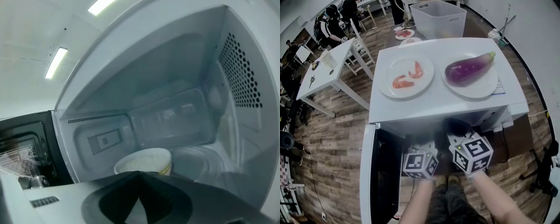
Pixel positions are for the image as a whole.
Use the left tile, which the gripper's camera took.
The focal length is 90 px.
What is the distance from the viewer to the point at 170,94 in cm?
28.4

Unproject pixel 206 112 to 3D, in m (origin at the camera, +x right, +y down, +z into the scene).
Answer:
(0.202, -0.005, 0.244)

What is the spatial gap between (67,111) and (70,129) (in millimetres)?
64

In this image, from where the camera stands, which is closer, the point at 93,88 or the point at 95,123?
the point at 93,88

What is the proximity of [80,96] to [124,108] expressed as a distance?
0.217m

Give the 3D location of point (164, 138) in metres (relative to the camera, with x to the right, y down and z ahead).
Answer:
(0.092, 0.097, 0.329)

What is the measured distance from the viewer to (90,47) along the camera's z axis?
76 millimetres

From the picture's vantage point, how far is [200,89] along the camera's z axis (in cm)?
24.4

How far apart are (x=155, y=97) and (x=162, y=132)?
0.446ft

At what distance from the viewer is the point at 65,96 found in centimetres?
12.3

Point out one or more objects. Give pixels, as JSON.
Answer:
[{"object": "bowl", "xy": [145, 158]}]

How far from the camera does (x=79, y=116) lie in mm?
195

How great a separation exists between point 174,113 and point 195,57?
231 mm

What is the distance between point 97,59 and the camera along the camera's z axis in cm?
7.6

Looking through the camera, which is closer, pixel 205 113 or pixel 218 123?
pixel 218 123

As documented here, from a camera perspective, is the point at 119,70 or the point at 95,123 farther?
the point at 95,123

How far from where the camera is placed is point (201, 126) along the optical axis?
0.257m

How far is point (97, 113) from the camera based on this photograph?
0.239 m
